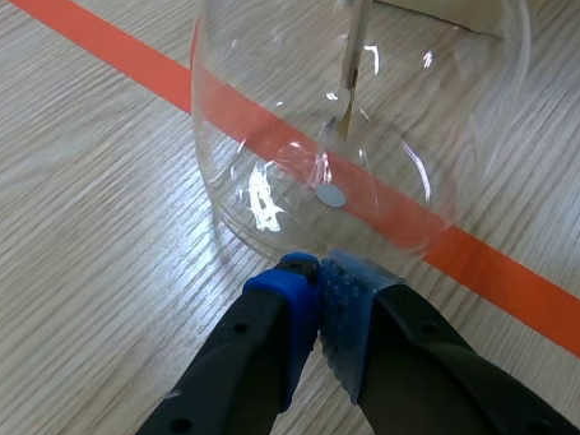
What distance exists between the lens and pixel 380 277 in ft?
0.354

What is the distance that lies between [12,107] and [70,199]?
0.059 metres

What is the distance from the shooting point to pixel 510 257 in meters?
0.177

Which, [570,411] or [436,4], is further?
[436,4]

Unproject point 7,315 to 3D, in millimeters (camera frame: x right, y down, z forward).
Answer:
(-92, 32, 159)

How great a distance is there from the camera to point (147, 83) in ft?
0.723

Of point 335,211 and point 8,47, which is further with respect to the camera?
point 8,47

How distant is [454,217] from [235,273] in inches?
3.24

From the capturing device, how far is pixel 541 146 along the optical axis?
0.207 m

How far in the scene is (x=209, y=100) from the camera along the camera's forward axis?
213 millimetres

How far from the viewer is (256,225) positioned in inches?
6.88

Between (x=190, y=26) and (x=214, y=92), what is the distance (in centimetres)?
4.9

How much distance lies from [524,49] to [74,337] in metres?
0.229

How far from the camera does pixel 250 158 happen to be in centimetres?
19.0

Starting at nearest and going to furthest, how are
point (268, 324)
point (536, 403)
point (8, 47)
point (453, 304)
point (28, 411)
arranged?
point (536, 403) < point (268, 324) < point (28, 411) < point (453, 304) < point (8, 47)

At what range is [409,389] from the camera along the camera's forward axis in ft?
0.289

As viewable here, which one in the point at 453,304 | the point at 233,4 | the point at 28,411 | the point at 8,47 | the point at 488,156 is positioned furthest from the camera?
the point at 233,4

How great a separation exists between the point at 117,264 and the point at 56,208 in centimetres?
3.5

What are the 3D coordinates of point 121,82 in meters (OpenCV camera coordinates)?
(-0.073, -0.059, 0.221)

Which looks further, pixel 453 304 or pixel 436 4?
pixel 436 4

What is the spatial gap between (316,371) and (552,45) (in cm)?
19.5

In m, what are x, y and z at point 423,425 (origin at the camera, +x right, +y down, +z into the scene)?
(0.023, 0.036, 0.084)

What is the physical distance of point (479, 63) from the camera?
23.4 cm
